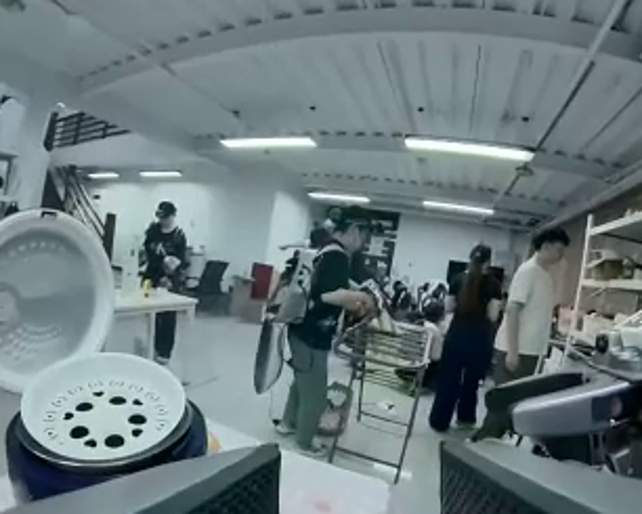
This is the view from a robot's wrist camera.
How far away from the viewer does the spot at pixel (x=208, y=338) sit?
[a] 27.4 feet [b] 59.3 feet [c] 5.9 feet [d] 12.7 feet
[d]
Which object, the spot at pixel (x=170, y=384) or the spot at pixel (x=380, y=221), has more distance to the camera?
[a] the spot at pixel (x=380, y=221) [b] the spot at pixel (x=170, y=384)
[a]
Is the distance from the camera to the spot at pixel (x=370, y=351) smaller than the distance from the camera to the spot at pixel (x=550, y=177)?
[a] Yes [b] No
[a]
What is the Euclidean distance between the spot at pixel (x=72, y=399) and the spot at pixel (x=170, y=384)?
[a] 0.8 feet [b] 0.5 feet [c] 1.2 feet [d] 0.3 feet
[b]
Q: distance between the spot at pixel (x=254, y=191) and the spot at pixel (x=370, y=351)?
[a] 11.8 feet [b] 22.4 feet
[a]
